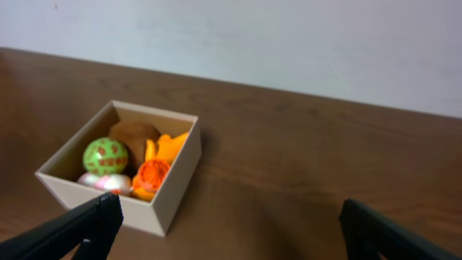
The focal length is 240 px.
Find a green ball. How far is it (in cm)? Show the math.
Position in the image: (105, 154)
Endpoints: (105, 137), (105, 174)
Span in pixels = 174 - 137 = 37 px
Real span ≈ 6.0 cm
Distance from the camera = focal length × real span / span in pixels = 240 × 6.0 / 37 = 38.9 cm
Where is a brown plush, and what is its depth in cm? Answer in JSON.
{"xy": [131, 133], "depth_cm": 42.6}
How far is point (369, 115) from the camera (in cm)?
61.0
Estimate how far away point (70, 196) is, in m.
0.35
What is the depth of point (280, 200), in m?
0.42
